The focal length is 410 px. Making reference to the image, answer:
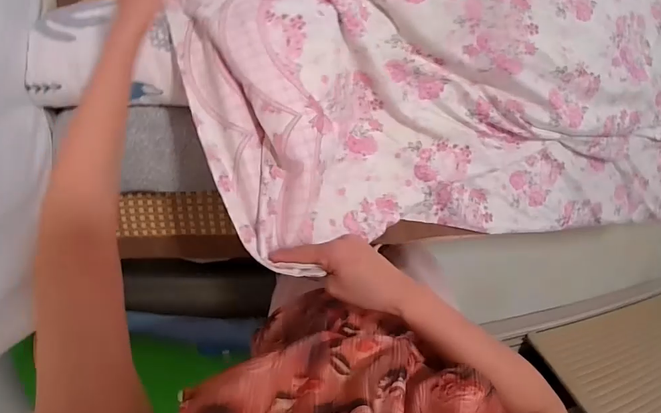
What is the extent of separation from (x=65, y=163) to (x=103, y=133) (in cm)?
4.5

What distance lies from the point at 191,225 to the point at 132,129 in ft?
0.697

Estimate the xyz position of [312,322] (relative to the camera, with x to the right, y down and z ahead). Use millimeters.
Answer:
(-20, 136, 467)

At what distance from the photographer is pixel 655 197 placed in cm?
80.5

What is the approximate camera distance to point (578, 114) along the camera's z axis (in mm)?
652

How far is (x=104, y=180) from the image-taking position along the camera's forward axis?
11.82 inches

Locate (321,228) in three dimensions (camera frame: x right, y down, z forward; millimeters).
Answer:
(-12, 29, 548)

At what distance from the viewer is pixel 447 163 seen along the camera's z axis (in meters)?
0.673

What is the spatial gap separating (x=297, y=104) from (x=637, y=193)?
807 millimetres

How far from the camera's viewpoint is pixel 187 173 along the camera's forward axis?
588 mm

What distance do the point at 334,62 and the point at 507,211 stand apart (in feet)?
1.501

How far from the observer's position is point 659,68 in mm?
604

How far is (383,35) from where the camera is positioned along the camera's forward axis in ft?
2.012

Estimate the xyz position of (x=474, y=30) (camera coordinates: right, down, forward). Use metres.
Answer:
(0.239, -0.278, 0.593)

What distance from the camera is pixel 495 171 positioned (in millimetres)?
714

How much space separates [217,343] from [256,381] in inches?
17.99

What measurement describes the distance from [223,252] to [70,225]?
18.15 inches

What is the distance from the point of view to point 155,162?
566mm
